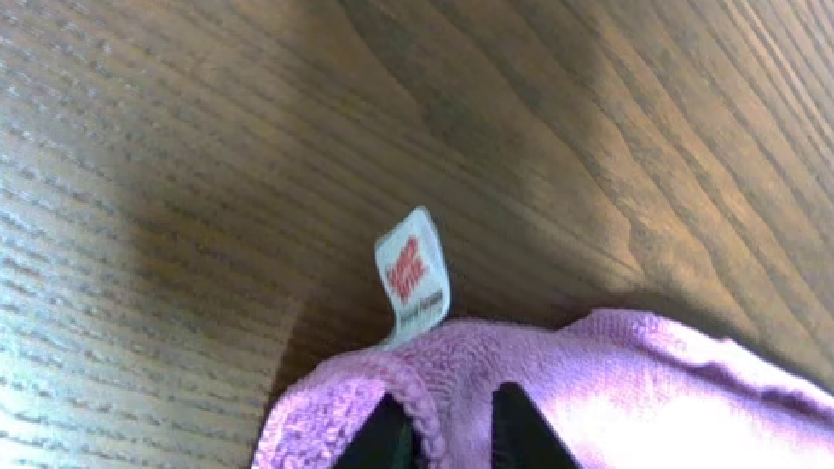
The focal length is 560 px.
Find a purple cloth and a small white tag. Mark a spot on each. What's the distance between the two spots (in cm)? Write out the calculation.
Purple cloth: at (705, 435), depth: about 18.3 cm
Small white tag: at (410, 256), depth: about 12.9 cm
Gap in the image plane: about 11.4 cm
Depth gap = 18.3 - 12.9 = 5.4 cm
Total distance = sqrt(gap in the image plane^2 + depth gap^2) = sqrt(11.4^2 + 5.4^2) = 12.6 cm
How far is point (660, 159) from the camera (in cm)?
17.0
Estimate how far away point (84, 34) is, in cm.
9.3
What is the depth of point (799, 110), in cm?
20.3
